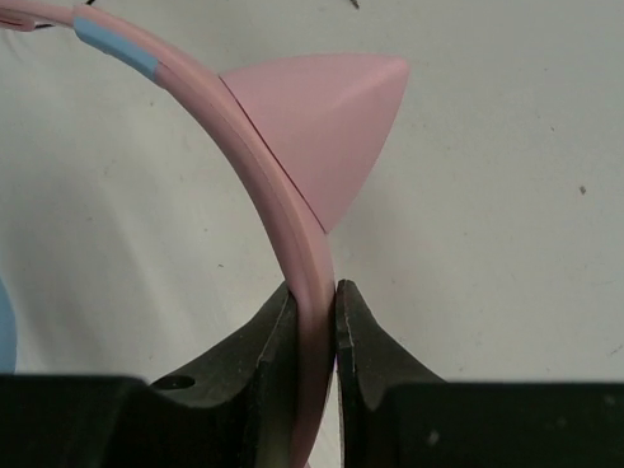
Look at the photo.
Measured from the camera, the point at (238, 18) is 379 millimeters away.
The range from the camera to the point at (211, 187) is 344 millimeters.
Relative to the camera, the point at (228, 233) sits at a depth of 338 millimeters.
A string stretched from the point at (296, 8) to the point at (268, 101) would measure 300 millimeters.
